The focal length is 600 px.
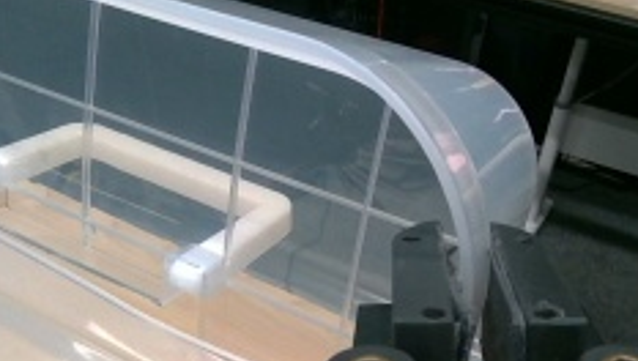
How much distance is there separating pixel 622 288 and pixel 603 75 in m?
0.585

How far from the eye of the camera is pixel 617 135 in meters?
1.407

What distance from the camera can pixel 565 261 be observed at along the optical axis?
4.939 ft

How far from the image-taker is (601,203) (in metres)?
1.741

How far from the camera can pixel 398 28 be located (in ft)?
6.187

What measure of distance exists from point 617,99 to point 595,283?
52.7cm

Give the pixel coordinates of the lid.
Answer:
[439,159]

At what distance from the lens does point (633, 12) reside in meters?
0.878

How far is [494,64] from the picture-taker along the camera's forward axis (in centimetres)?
182.2

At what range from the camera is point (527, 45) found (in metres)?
1.742

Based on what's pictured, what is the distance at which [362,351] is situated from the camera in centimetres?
7.3

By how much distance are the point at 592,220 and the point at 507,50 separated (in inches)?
22.64

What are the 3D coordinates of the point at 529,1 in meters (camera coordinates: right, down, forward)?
(0.324, -0.276, 0.896)

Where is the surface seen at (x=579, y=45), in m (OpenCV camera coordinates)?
(0.618, -0.325, 1.364)
